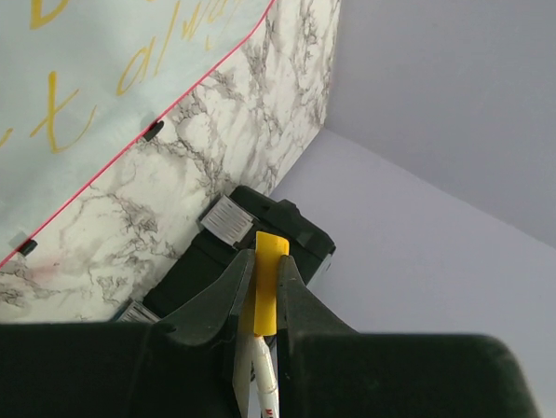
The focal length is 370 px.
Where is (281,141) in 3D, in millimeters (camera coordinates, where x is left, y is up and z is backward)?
(-8, 139, -756)

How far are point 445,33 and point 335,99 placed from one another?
314 millimetres

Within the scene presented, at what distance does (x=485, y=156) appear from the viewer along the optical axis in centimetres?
73.8

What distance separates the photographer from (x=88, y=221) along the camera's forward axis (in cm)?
38.8

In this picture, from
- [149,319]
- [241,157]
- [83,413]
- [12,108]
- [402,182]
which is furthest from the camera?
[402,182]

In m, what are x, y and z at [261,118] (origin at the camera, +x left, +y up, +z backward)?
(0.028, 0.151, -0.617)

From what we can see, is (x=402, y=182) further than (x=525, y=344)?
Yes

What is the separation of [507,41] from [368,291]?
525mm

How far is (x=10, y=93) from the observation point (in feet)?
0.435

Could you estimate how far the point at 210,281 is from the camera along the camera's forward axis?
0.595 metres

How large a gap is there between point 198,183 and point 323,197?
1.386 ft

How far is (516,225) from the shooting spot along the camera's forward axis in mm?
839

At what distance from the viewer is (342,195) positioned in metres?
0.905

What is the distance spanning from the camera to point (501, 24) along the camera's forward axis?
21.02 inches

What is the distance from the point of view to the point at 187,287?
1.956ft

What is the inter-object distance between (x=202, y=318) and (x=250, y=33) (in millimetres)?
400

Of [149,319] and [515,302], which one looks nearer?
[149,319]

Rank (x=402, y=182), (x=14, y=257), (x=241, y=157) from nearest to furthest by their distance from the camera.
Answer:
(x=14, y=257)
(x=241, y=157)
(x=402, y=182)

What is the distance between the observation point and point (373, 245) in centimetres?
84.8

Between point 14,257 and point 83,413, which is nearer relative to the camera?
point 83,413

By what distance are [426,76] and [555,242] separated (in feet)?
1.616

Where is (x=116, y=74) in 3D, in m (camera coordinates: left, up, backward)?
(0.086, 0.071, -0.194)

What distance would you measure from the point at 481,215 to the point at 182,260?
69.9 centimetres
